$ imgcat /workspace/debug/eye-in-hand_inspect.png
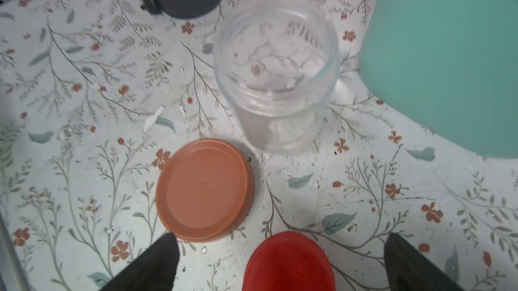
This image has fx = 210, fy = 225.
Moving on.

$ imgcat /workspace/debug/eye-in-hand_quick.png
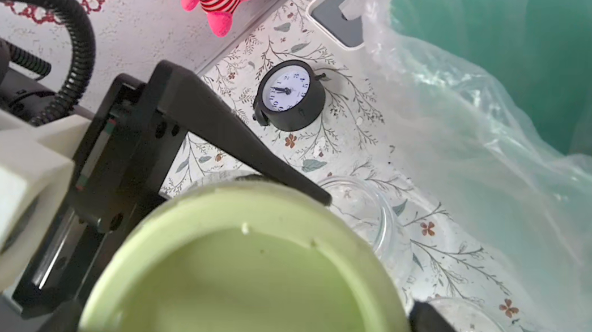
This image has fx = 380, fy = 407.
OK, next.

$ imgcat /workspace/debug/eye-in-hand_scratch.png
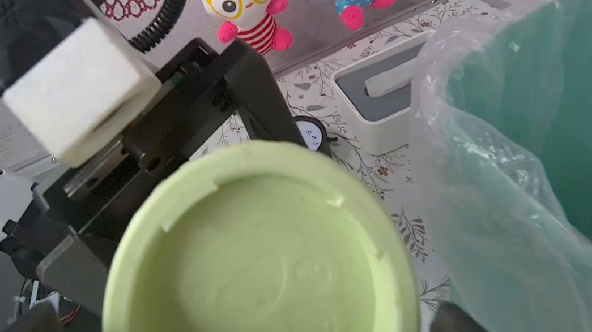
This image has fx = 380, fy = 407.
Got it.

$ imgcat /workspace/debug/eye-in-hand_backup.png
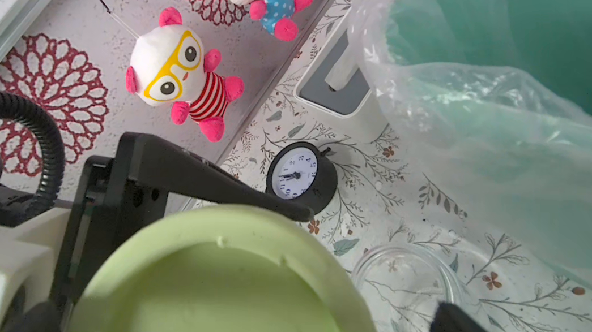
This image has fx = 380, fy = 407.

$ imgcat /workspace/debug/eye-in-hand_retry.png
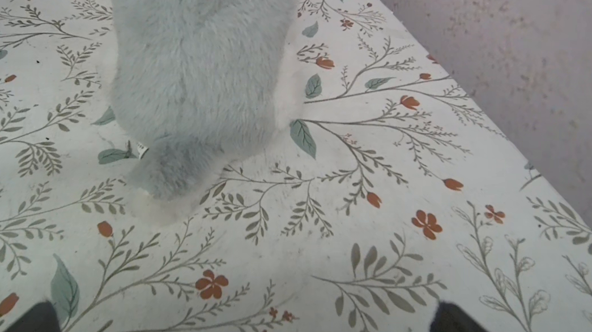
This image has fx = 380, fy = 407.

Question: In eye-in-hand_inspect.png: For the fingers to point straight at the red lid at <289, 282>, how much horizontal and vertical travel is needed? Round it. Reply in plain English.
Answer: About 0 cm right and 6 cm down.

